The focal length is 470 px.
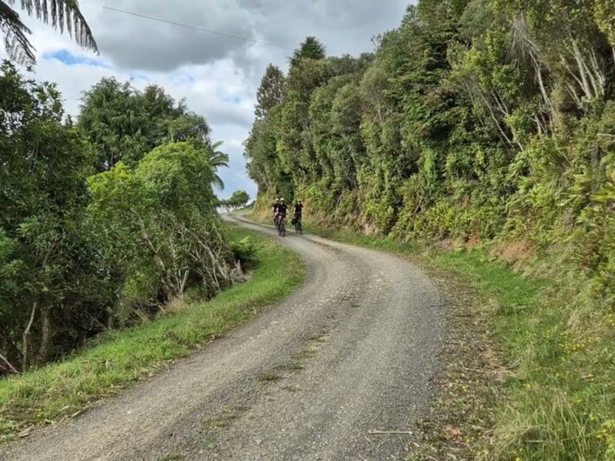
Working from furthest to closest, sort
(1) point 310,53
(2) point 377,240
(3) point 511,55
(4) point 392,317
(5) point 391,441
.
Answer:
1. (1) point 310,53
2. (2) point 377,240
3. (3) point 511,55
4. (4) point 392,317
5. (5) point 391,441

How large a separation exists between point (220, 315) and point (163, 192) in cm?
653

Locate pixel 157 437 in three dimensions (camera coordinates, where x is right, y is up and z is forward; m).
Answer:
(-1.37, -1.89, 4.34)

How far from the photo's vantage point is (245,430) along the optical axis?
4.37 metres

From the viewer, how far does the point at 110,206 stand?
13094mm

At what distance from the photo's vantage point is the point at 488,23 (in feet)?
46.2

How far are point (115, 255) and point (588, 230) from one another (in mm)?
9713

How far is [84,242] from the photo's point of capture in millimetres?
9732

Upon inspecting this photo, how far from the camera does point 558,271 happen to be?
9.21 m

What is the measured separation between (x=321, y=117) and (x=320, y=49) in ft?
41.2

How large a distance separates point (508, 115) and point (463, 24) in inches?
156

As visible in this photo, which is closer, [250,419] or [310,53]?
[250,419]

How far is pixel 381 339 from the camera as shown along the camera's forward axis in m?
6.96

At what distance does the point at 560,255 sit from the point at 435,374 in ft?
18.3

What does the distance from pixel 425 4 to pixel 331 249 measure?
10144 millimetres

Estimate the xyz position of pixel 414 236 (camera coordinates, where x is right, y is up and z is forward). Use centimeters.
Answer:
(428, -23, 1878)

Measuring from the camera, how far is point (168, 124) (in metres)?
32.0

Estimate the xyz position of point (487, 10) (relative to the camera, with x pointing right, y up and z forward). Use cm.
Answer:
(509, 623, 1324)

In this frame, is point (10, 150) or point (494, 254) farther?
point (494, 254)

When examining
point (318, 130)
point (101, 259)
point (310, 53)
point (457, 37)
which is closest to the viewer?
point (101, 259)

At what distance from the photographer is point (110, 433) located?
451 cm

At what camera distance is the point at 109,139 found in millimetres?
30003

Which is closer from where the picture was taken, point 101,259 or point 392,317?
point 392,317
